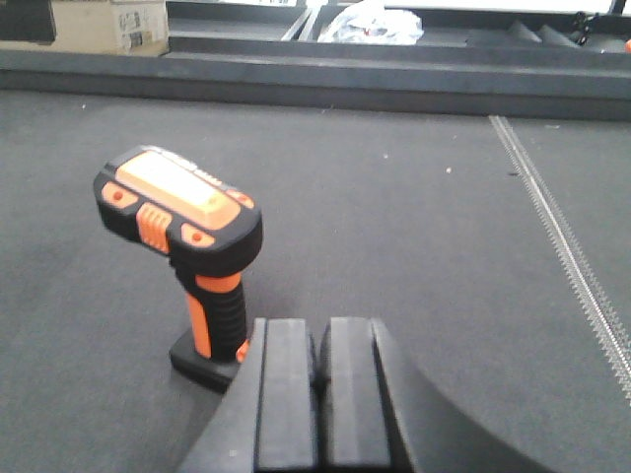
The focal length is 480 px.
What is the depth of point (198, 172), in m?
0.336
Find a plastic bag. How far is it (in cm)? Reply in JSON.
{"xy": [367, 24], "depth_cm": 149.4}
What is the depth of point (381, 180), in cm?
67.7
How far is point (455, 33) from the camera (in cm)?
167.7
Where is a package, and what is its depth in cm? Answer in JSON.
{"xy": [97, 27], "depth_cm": 86.5}
